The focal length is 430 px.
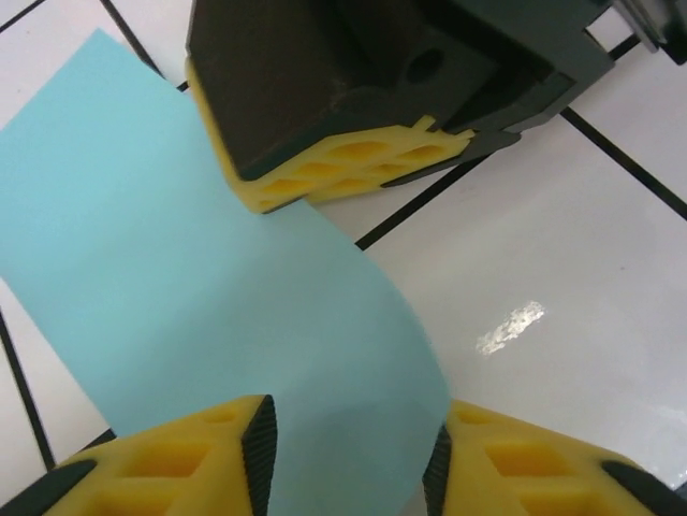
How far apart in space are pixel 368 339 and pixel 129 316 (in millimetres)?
83

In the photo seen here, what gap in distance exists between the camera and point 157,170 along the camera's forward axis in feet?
0.527

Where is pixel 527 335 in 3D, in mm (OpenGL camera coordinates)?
(52, -21, -118)

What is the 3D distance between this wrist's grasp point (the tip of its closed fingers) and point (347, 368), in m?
0.031

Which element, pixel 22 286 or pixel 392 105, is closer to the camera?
pixel 392 105

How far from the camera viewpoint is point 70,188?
167 mm

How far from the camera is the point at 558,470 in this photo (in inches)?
2.54

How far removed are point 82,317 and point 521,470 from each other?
145mm

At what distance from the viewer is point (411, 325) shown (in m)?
0.125

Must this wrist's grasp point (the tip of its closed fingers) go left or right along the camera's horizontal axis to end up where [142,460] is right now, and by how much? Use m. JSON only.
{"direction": "left", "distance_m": 0.033}

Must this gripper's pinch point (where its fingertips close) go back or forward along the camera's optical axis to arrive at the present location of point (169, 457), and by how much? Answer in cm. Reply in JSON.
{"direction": "back", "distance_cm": 2.2}

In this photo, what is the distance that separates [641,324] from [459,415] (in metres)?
0.067

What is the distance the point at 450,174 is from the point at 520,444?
88mm

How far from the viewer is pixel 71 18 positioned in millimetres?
196

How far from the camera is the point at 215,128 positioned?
8.8 cm

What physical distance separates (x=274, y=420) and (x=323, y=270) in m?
0.052

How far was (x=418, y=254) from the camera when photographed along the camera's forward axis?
5.15 inches

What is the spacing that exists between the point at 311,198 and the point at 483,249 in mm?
53

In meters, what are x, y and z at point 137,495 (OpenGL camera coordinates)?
(-0.028, -0.032, -0.058)

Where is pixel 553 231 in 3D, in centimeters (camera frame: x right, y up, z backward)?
(6.2, 0.9, -12.4)

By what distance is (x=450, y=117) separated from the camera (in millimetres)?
80

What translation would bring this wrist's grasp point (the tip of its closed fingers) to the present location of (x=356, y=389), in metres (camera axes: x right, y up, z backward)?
(0.003, -0.003, -0.029)

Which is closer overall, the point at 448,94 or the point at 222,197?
the point at 448,94

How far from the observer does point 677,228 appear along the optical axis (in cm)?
11.8

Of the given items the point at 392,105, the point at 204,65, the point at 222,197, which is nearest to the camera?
the point at 392,105

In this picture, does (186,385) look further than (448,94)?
Yes

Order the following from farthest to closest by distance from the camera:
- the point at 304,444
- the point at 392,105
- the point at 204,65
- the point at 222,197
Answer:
1. the point at 222,197
2. the point at 304,444
3. the point at 204,65
4. the point at 392,105
